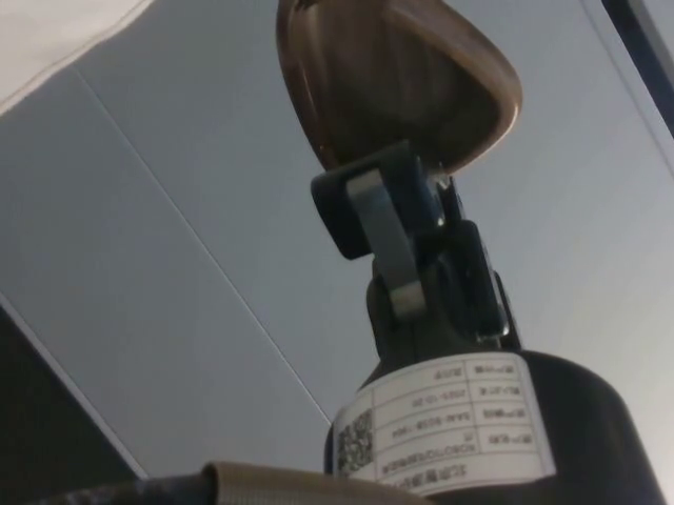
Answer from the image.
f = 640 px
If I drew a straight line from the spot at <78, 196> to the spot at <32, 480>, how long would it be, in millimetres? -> 716 mm
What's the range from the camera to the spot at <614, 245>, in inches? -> 49.3 in
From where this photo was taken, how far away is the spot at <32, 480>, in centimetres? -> 152.2 cm
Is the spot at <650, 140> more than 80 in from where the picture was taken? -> no
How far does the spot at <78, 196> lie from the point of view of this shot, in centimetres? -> 128.7 cm
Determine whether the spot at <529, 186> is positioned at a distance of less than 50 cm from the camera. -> no
